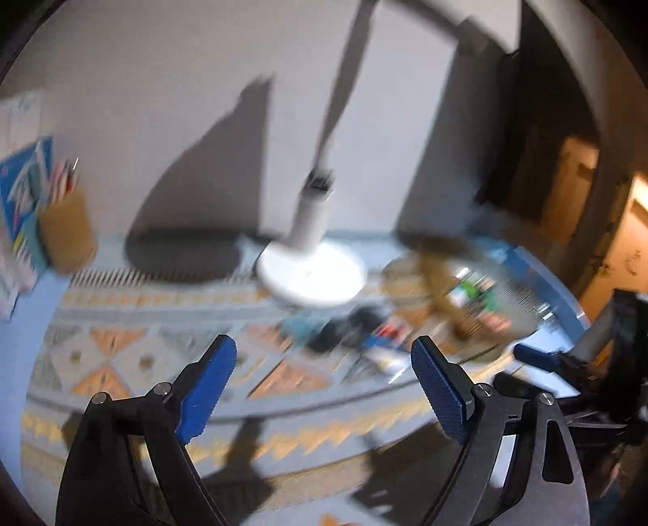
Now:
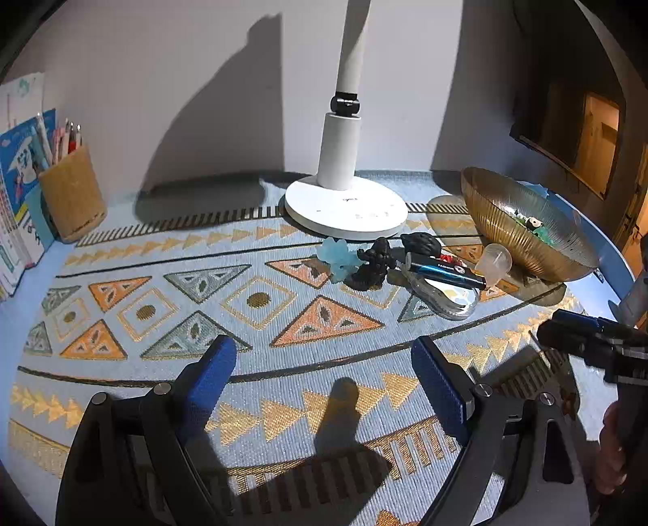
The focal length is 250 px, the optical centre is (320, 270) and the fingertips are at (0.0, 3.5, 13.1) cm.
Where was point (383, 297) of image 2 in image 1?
[332, 363]
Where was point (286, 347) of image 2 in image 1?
[258, 398]
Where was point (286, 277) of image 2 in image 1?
[259, 340]
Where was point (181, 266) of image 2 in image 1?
[173, 321]
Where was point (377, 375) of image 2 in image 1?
[323, 422]
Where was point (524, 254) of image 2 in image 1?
[464, 322]
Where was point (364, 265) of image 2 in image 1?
[321, 334]
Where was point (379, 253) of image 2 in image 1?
[334, 325]
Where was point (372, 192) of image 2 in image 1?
[334, 263]
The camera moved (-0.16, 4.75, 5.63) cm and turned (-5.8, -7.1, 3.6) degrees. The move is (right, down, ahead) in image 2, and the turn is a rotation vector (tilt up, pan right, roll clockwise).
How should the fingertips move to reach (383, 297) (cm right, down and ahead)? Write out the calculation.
Same point in image 1: (332, 363)
Lens distortion: too large to triangulate
Estimated depth ≈ 20.6 cm
Right of the camera = (x - centre x) · depth / focal length = (383 - 320) · 20.6 / 250 = 5.2 cm
Down from the camera = (y - centre y) · depth / focal length = (297 - 270) · 20.6 / 250 = 2.2 cm
Offset = (right, down, depth) - fingertips = (5.2, 2.2, 20.6) - (0.0, 3.5, 13.1) = (5.2, -1.3, 7.5) cm
Would the fingertips close on that exact spot? no
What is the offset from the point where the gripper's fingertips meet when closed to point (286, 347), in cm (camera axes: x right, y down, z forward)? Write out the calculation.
Same point in image 1: (258, 398)
Lens distortion: too large to triangulate
Estimated depth ≈ 16.3 cm
Right of the camera ≈ -2.4 cm
Down from the camera ≈ 5.3 cm
Offset = (right, down, depth) - fingertips = (-2.4, 5.3, 16.3) - (0.0, 3.5, 13.1) = (-2.4, 1.8, 3.2) cm
Would the fingertips close on that exact spot? no
